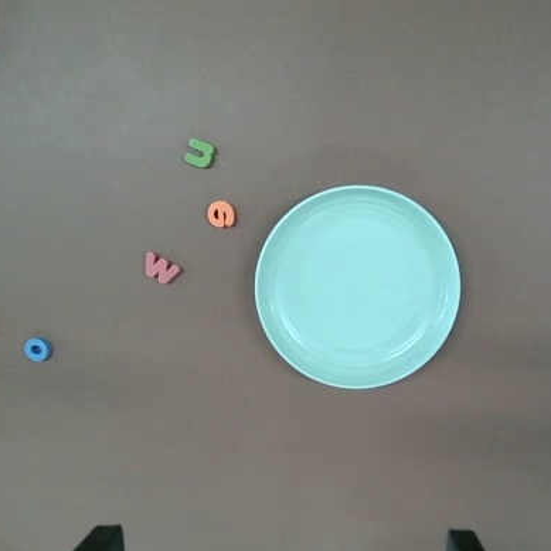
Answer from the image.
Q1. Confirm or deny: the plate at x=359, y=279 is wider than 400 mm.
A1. No.

